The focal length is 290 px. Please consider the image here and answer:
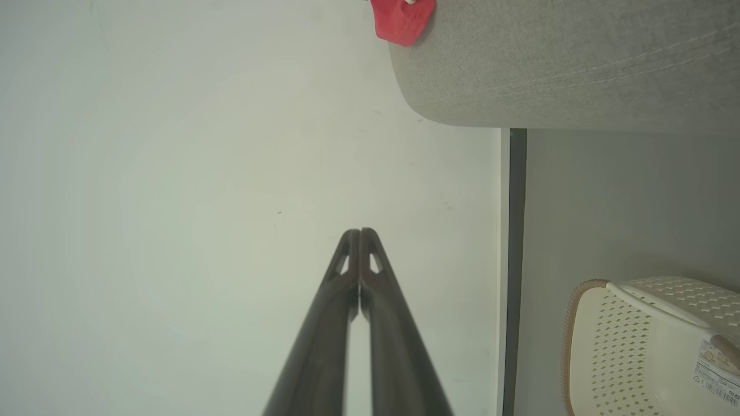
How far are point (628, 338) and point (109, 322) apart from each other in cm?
101.8

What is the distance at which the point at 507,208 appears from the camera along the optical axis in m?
0.692

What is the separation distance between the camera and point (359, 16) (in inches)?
20.49

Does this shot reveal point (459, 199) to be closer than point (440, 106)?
No

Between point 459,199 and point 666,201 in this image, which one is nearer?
point 666,201

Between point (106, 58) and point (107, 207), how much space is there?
27.5cm

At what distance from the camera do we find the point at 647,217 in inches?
15.63

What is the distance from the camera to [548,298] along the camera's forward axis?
0.611 meters

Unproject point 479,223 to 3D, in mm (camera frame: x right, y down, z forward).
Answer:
(265, -16, 693)

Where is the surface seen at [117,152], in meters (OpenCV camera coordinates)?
(-0.484, -0.149, 0.522)

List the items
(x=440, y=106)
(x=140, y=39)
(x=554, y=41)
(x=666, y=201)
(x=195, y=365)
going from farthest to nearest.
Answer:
(x=195, y=365) → (x=140, y=39) → (x=666, y=201) → (x=440, y=106) → (x=554, y=41)

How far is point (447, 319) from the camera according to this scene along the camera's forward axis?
76.1cm

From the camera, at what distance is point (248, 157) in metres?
0.564

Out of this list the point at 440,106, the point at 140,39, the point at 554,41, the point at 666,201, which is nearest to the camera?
the point at 554,41

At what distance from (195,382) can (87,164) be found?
0.547 meters

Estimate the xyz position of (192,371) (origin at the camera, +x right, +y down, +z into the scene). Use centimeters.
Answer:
(-44.2, 34.9, 68.5)

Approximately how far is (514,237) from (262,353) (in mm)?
692

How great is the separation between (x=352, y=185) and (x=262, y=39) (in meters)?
0.315

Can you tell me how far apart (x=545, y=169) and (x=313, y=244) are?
517 mm

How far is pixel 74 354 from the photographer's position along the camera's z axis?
0.624 metres

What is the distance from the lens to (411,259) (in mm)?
690

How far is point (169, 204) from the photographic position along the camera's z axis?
566mm

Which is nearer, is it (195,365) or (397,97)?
(397,97)
